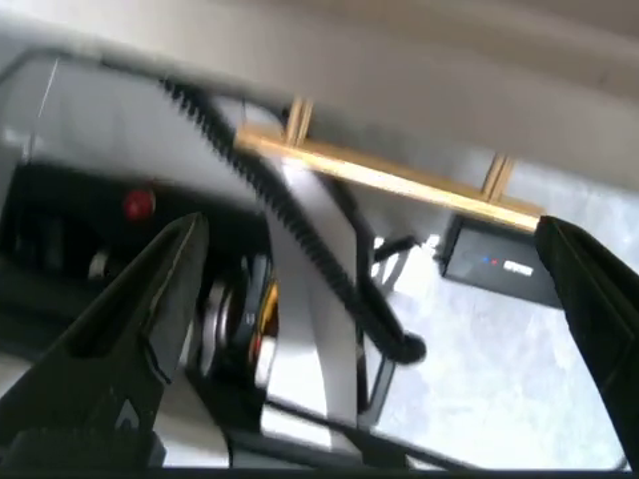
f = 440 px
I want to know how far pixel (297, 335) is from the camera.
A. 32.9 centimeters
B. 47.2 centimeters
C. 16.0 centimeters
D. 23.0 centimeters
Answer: B
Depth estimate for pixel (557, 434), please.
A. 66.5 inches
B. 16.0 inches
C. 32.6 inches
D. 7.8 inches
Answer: C
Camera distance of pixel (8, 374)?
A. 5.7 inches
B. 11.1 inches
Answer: B
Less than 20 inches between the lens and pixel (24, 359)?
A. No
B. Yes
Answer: B
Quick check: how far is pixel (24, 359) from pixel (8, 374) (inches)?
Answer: 0.4 inches
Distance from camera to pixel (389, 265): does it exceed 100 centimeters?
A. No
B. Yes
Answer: A
